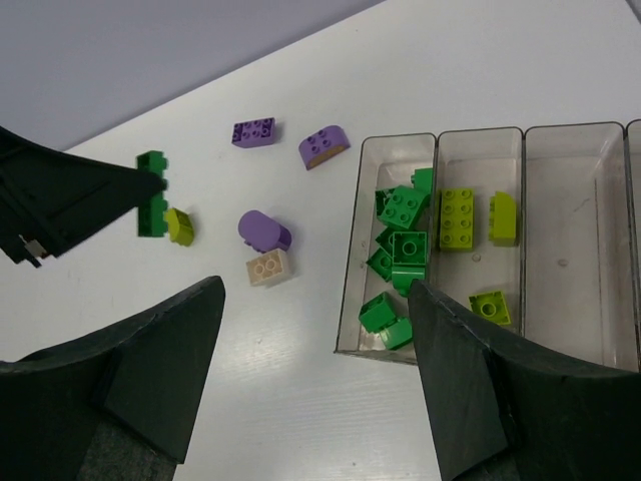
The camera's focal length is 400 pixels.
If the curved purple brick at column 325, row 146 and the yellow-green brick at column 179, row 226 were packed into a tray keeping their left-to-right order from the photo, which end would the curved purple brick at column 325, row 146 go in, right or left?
Right
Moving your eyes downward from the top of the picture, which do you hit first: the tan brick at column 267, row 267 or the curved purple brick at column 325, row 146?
The curved purple brick
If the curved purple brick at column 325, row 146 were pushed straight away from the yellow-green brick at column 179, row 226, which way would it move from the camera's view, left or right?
Right
